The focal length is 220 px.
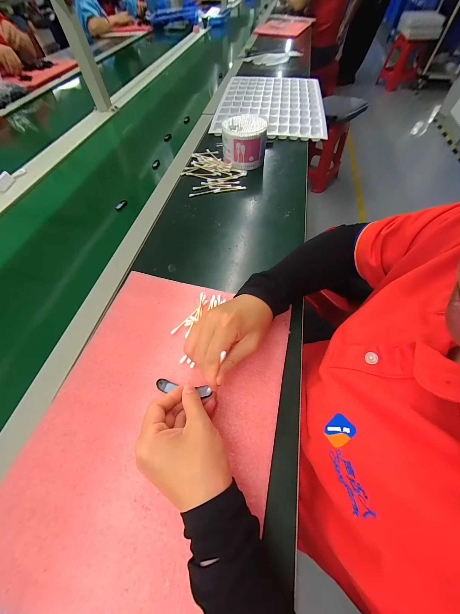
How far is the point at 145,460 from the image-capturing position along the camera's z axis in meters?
0.176

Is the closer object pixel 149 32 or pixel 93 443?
pixel 93 443

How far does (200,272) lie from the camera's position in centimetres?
38.7

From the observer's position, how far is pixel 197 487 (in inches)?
6.43

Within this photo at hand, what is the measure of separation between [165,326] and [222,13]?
2.620m

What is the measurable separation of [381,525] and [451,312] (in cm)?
15.1

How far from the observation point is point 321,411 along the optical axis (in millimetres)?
209

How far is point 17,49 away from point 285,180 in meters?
1.424

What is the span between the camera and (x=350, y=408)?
0.607 feet

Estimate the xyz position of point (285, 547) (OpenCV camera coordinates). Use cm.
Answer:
(5.2, 22.4, 20.3)

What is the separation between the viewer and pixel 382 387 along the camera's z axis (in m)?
0.178

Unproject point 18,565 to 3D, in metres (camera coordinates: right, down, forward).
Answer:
(-0.180, 0.221, 0.186)

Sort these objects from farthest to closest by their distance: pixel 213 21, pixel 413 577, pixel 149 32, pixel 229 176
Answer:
1. pixel 213 21
2. pixel 149 32
3. pixel 229 176
4. pixel 413 577

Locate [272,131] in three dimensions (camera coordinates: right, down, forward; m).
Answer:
(0.119, -0.492, 0.610)

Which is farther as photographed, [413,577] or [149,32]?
[149,32]

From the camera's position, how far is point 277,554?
19.9 centimetres

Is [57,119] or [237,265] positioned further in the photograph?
[57,119]

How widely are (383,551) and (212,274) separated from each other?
35.0cm

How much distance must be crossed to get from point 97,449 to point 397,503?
264mm

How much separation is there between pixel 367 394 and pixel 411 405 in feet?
0.104

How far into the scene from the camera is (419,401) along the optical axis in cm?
15.1

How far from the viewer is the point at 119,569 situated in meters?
0.188

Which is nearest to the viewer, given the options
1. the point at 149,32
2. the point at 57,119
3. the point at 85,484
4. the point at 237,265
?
the point at 85,484
